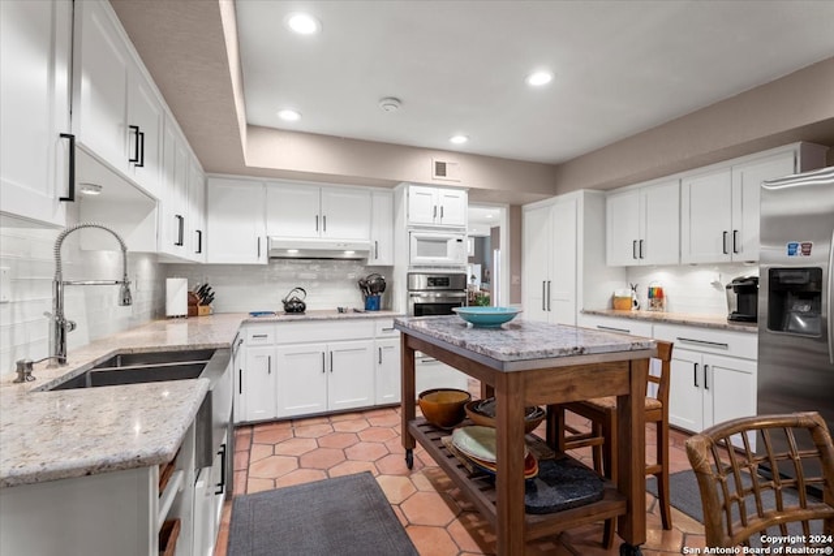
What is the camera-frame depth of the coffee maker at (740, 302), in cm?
301.6
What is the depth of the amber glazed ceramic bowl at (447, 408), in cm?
235.4
